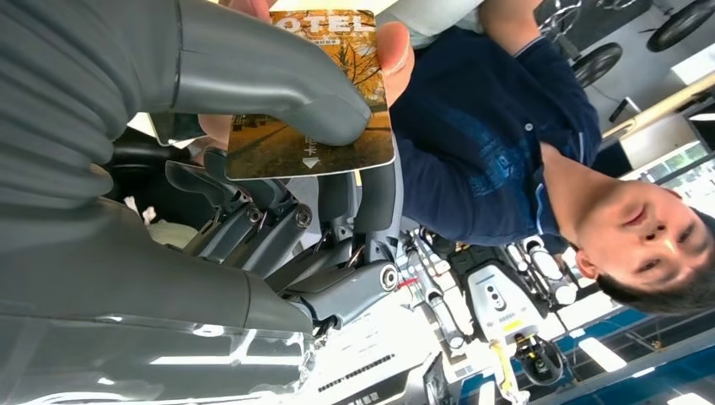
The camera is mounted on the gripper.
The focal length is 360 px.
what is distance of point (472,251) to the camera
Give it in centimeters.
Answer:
176.4 cm
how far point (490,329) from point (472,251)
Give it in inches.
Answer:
14.9 in
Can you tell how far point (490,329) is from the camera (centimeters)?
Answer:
153.6 cm
